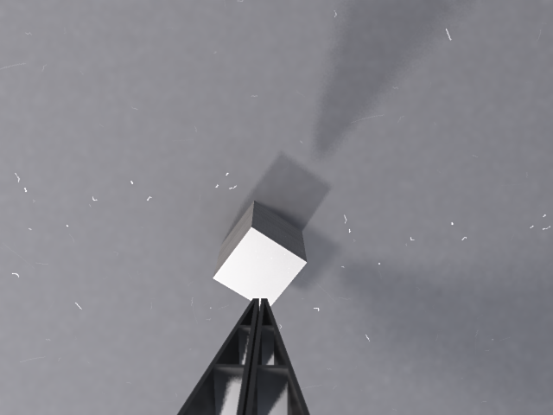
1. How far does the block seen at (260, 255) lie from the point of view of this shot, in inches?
8.4 inches
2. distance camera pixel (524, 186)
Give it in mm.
240 millimeters
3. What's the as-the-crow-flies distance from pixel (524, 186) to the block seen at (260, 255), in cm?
15.3 centimeters
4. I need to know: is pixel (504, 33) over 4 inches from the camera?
Yes
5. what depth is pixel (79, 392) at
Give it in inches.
11.4 inches
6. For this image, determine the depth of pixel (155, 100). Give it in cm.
22.0 centimeters
